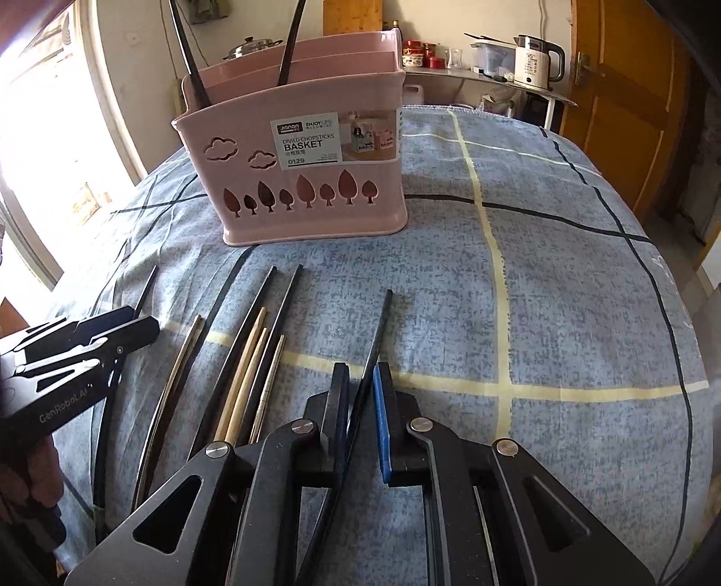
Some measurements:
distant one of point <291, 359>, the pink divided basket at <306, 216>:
pink divided basket at <306, 216>
